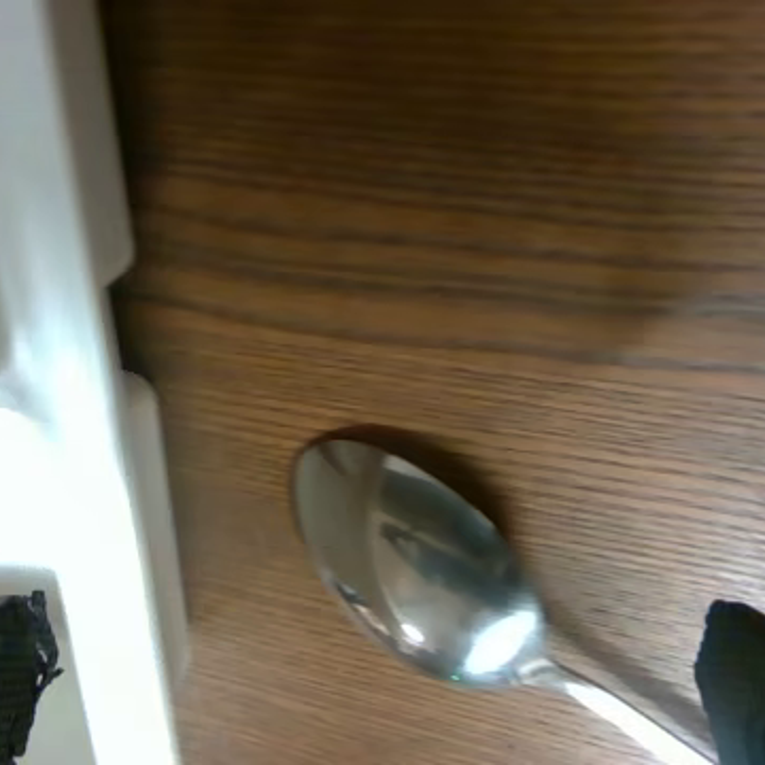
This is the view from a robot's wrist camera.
Tell the distance of the fingers tips to the spoon seen at (x=417, y=564). Tell me briefly. Right now, the spoon seen at (x=417, y=564) is 55 mm from the gripper tips.
